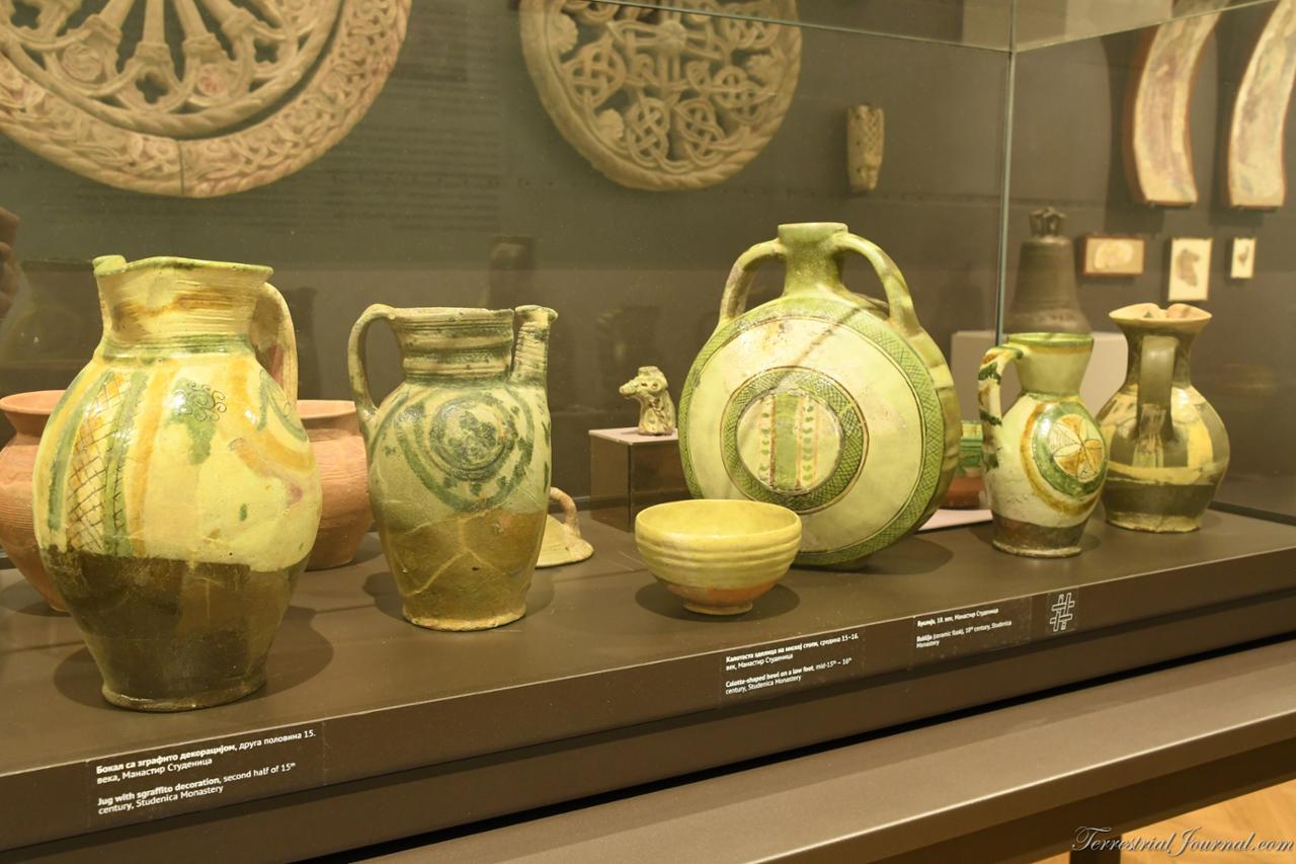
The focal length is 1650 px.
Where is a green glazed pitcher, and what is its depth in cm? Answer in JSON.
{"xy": [461, 461], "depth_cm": 118.5}
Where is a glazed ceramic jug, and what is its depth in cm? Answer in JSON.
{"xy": [180, 481], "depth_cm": 104.8}
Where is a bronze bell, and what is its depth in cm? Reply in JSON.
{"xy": [1046, 282], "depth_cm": 188.9}
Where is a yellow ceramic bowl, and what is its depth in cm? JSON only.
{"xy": [718, 550], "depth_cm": 123.4}
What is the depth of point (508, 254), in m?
1.59
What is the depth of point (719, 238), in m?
1.72
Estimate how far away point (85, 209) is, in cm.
141.3
